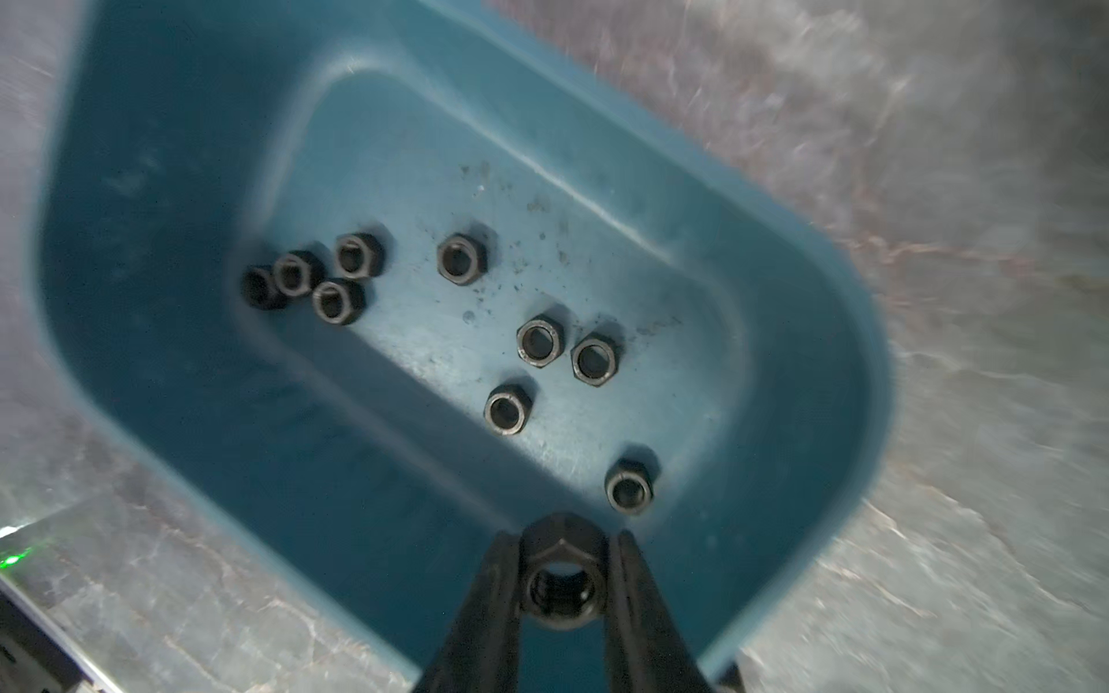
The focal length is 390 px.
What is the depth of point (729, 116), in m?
0.142
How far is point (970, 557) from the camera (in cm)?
15.0
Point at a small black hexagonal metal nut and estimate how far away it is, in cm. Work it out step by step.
Location: (337, 297)
Edge pixels: (312, 302), (364, 302)
Size in the image = 364 − 312 = 52 px
Actual size ≈ 2.2 cm
Depth = focal length × actual size / size in the image = 390 × 2.2 / 52 = 16.5 cm
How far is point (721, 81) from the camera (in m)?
0.141
